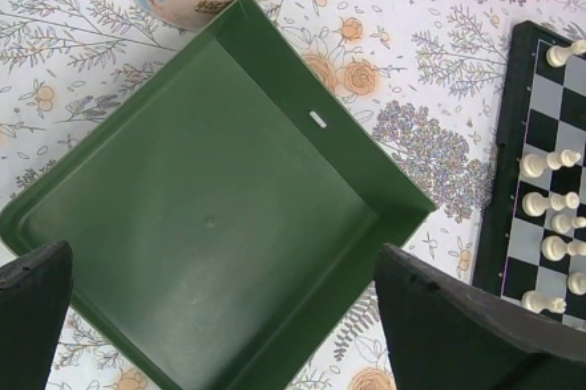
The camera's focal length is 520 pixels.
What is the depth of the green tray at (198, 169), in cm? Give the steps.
True size: about 20.5 cm
Opposite edges: (109, 337), (354, 119)
Apparent size = sqrt((354 - 109)^2 + (337 - 119)^2) = 328 px
Depth = focal length * true size / apparent size = 520 * 20.5 / 328 = 32.5 cm
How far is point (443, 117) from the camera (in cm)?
42.1
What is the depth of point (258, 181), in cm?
36.5
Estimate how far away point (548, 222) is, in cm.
41.9
